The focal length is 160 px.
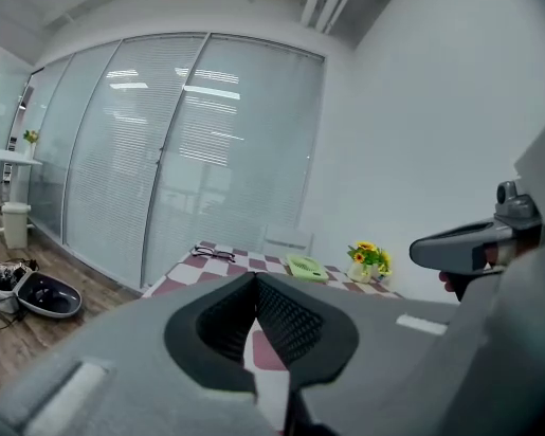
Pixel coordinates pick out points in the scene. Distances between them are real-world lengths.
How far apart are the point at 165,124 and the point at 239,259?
1.120 meters

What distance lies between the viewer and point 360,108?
37.90 inches

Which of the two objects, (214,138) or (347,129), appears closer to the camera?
(214,138)

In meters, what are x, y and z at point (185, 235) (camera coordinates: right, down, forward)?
(-0.614, 0.137, 1.044)

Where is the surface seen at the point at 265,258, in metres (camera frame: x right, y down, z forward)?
(-0.029, 0.165, 0.641)

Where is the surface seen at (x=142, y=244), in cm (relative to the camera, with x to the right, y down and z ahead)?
(-97.4, 23.4, 98.7)

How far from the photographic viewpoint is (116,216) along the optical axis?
0.927 m

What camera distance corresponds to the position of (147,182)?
0.938 metres

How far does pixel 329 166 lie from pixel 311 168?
14.3cm

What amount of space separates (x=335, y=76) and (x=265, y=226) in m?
1.389

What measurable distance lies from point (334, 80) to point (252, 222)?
53.45 inches

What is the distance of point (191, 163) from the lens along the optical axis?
3.218 feet

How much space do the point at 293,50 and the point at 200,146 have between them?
3.925 ft

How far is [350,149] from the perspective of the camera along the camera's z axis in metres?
1.054

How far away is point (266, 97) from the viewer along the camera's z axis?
99.3 cm

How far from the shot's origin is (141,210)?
957 millimetres

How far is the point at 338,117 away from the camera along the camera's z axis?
1.066 meters

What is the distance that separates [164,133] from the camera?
907mm

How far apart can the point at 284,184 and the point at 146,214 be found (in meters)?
1.033

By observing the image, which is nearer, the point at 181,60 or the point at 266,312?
the point at 266,312

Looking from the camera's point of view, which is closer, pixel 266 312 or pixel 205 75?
pixel 266 312
